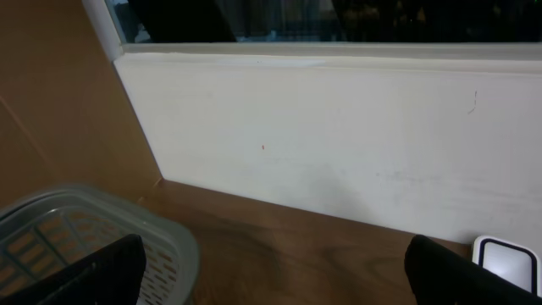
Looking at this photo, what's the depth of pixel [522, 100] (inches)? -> 14.9 inches.
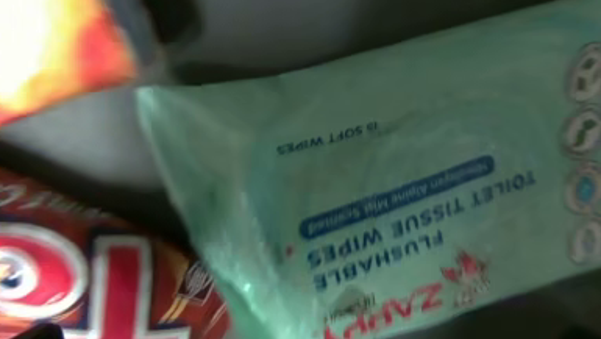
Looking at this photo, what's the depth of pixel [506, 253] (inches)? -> 5.1 inches.
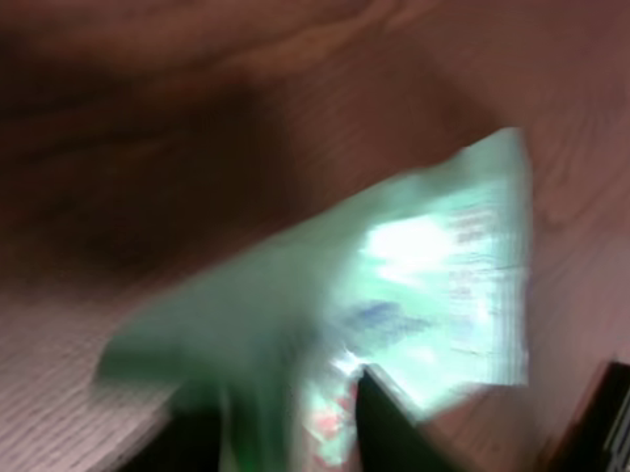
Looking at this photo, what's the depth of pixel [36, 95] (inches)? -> 5.6 inches.
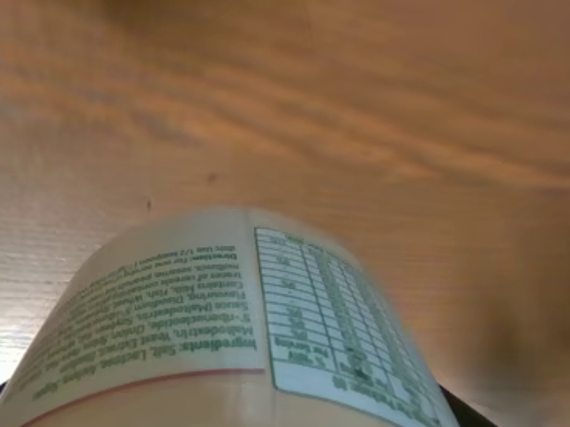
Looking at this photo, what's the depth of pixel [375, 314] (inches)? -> 3.1 inches.
